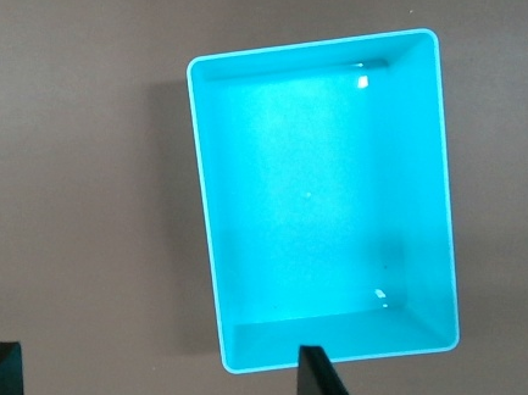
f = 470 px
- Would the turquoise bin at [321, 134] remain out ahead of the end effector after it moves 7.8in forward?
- Yes
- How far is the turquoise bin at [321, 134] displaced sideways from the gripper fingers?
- It's 0.162m right.
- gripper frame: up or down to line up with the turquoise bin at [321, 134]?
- You'd move up.
